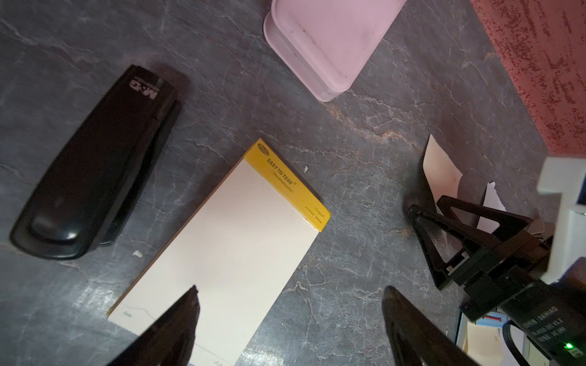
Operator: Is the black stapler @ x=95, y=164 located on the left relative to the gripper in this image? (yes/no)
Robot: yes
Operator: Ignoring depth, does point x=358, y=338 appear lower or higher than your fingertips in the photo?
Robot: lower
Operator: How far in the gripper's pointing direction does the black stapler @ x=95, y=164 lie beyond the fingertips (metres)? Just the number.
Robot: 0.031
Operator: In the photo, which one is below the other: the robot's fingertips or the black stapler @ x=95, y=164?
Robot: the robot's fingertips
